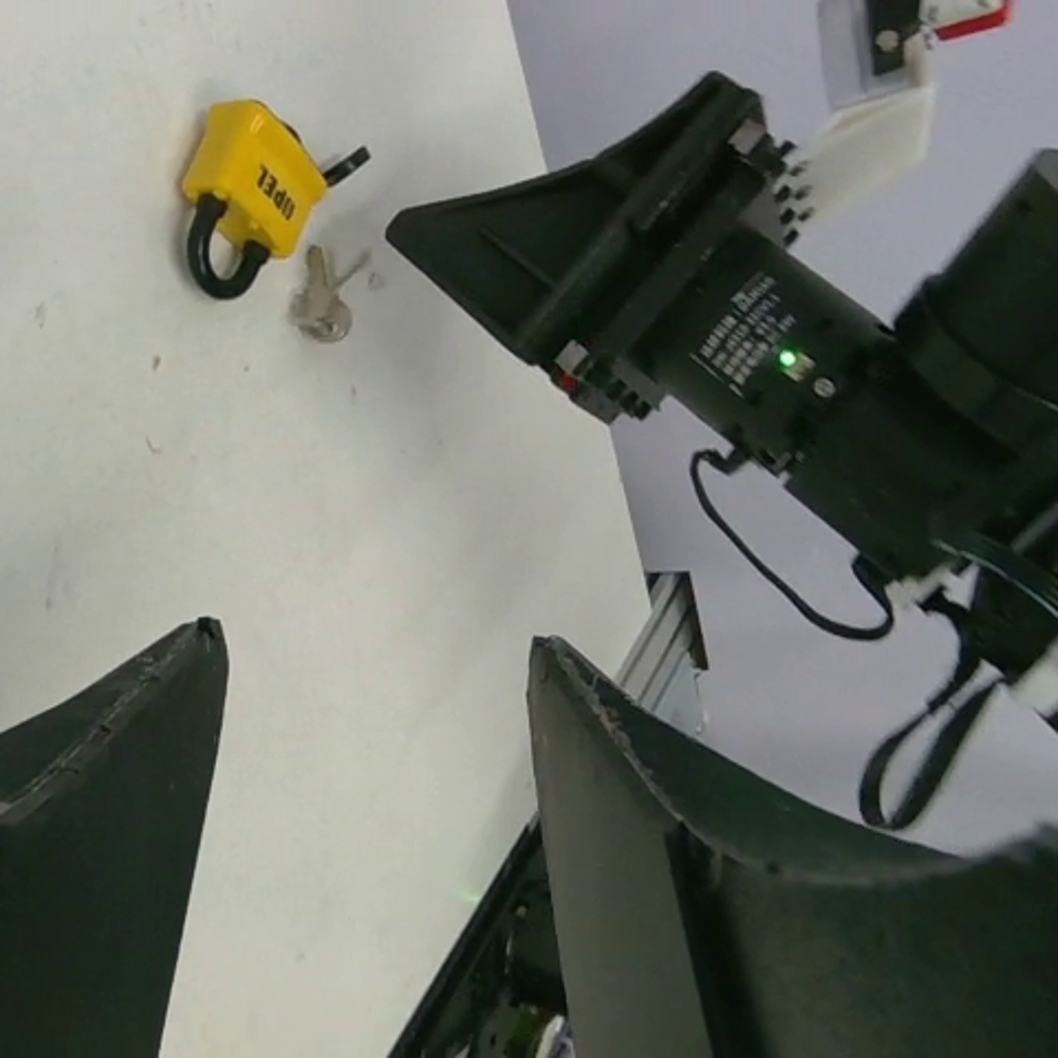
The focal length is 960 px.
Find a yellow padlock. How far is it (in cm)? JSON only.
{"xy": [256, 186], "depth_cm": 33.2}
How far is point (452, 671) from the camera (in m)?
0.488
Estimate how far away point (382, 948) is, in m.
0.448
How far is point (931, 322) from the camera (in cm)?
25.0
